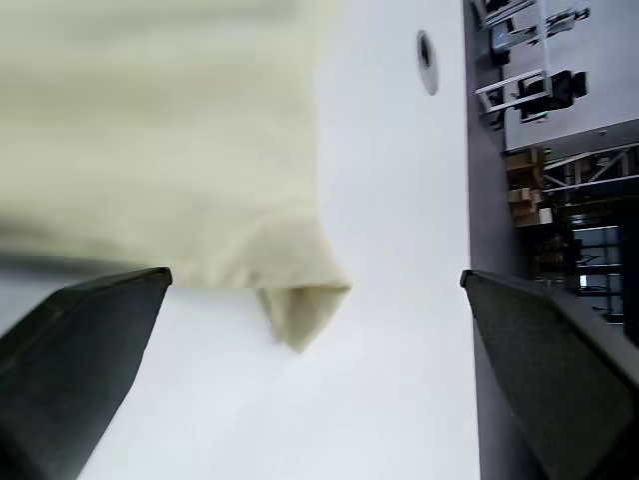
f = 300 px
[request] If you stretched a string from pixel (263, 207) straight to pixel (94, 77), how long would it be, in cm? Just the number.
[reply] 6.5
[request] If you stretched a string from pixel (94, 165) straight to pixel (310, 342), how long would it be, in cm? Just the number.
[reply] 11.3
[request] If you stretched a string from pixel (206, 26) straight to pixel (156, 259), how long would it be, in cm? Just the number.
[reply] 8.7
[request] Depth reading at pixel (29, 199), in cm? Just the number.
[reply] 7.2
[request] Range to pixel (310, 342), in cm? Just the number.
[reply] 15.3
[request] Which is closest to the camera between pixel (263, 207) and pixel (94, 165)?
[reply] pixel (94, 165)
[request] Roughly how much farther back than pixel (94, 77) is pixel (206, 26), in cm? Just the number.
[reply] 2.8
